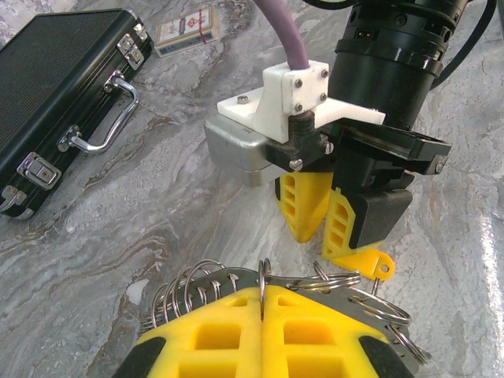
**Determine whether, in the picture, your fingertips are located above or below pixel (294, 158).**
below

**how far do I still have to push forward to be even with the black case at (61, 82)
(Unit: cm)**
30 cm

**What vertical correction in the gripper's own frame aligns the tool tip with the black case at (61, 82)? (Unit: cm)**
3 cm up

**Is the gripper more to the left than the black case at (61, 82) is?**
no

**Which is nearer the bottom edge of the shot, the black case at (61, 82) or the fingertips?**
the fingertips

